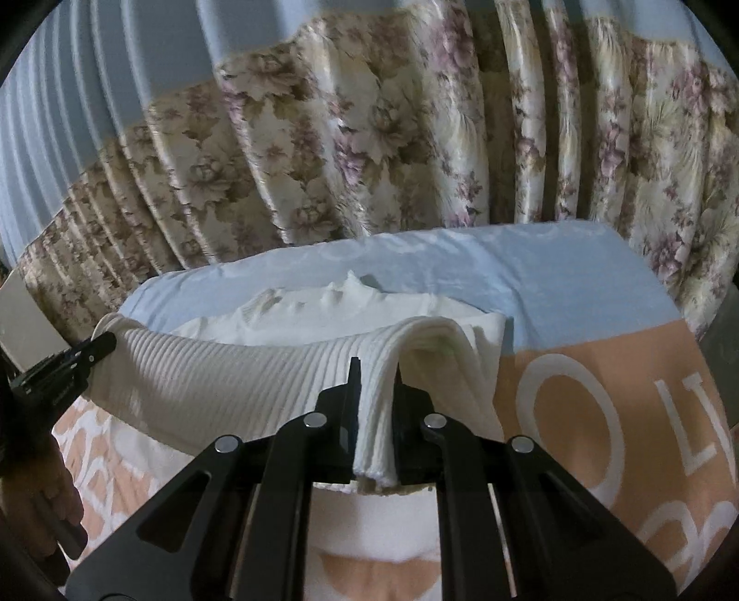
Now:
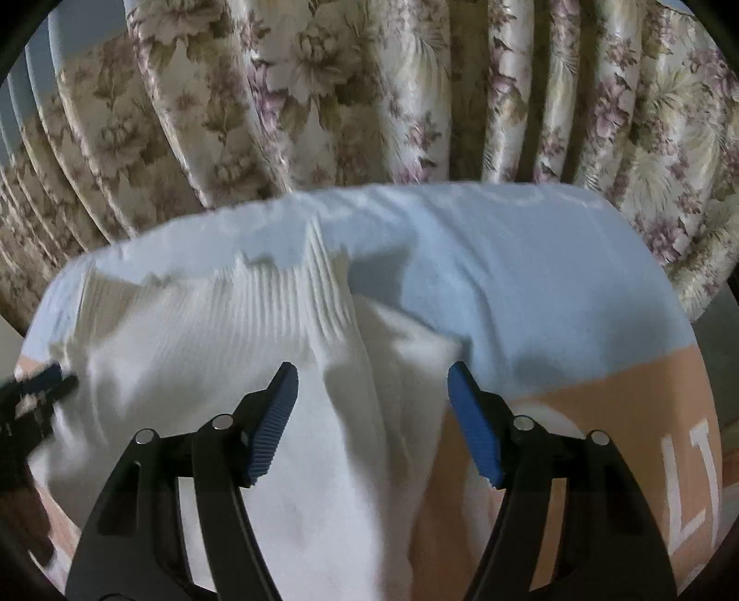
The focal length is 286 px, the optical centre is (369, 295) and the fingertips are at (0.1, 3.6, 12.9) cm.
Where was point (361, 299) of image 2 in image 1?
[441, 298]
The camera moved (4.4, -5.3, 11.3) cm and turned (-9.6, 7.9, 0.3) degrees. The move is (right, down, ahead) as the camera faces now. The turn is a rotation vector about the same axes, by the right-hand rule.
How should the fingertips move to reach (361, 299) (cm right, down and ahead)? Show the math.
In image 1: (441, 298)
Lens distortion: small
With the camera's turn undone = (441, 298) rotated by (9.6, -7.9, -0.3) degrees = (401, 250)
Disparity in y = 250 - 299 = -49 px
Pixels from centre = 250 - 295 = -45 px
Depth = (focal length * move down - pixels from centre * move ahead) / disparity = (286 * (-5.3) - (-45) * 11.3) / (-49) = (-1515.8 - (-508.5)) / (-49) = -1007.3 / (-49) = 20.6 cm
Right of the camera = (x - centre x) * depth / focal length = (361 - 369) * 20.6 / 286 = -0.6 cm
Down from the camera = (y - centre y) * depth / focal length = (299 - 295) * 20.6 / 286 = 0.3 cm
From the fingertips = (right, down, depth) - fingertips = (-0.6, 0.3, 20.6) - (0.1, 3.6, 12.9) = (-0.7, -3.3, 7.7) cm
Would the fingertips close on that exact spot? no
